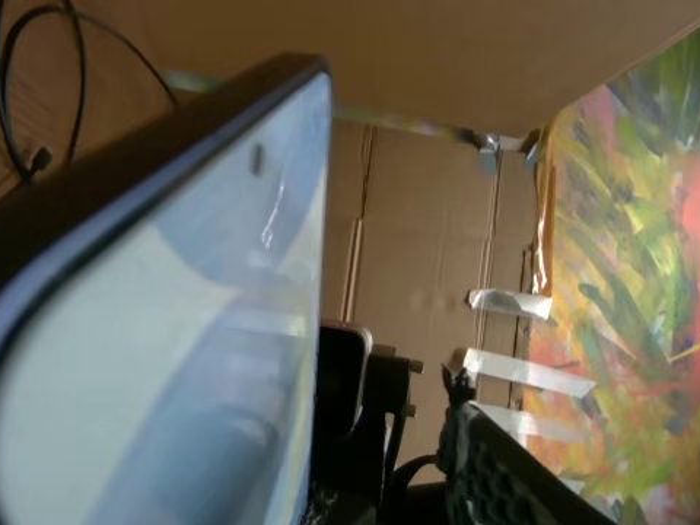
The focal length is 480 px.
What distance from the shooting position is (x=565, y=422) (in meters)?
1.124

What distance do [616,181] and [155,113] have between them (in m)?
1.041

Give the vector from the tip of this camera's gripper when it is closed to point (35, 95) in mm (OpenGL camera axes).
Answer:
(-273, 184, -305)

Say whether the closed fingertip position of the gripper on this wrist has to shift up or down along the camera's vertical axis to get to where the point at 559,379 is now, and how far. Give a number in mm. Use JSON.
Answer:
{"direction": "down", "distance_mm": 235}

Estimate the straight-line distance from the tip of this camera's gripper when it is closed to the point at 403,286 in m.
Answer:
0.956

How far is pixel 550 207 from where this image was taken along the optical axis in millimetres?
1127

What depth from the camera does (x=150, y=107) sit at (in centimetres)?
82.0

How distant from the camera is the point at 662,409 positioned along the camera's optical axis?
3.885 ft

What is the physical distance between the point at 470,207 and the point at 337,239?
31.0 cm

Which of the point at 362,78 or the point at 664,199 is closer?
the point at 362,78

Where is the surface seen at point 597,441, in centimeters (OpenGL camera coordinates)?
(57.1, -41.5, -114.3)

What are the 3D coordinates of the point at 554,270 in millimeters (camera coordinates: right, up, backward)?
(466, -18, -1125)

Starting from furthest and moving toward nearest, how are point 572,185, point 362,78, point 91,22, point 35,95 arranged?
point 572,185 > point 362,78 > point 91,22 > point 35,95

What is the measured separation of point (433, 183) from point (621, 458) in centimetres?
78.6

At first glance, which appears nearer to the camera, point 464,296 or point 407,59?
point 407,59

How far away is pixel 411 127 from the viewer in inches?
41.55

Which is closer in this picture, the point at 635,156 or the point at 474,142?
the point at 474,142

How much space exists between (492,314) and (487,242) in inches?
6.30

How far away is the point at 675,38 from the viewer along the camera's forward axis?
66.7cm

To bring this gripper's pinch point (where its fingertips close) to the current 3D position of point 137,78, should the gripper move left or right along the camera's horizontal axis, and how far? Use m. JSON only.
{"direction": "left", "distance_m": 0.323}

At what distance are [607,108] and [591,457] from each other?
81.9cm

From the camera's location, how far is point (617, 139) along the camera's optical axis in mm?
1174

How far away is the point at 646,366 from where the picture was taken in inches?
46.29

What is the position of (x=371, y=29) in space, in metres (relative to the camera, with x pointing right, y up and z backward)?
(0.031, 0.353, -0.721)

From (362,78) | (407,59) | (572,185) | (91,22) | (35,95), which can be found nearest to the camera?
(35,95)

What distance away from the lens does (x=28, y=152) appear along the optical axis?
0.399 meters

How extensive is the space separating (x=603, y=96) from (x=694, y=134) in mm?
260
